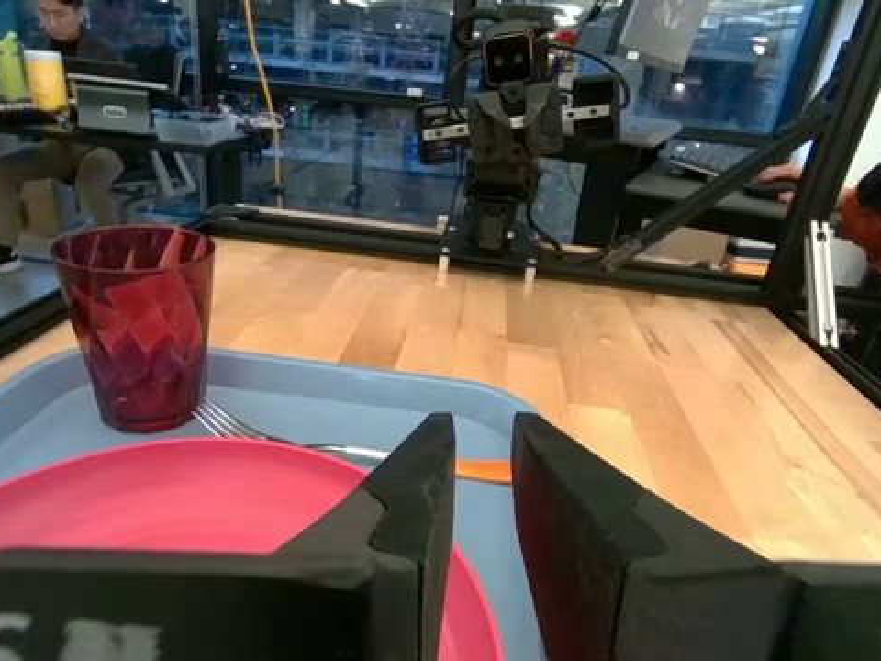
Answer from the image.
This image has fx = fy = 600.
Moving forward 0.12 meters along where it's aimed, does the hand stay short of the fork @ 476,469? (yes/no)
Yes.
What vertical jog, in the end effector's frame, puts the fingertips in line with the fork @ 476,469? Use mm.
Down 146 millimeters.
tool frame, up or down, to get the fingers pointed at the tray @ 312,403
Down.
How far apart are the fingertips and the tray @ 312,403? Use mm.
~324 millimeters.
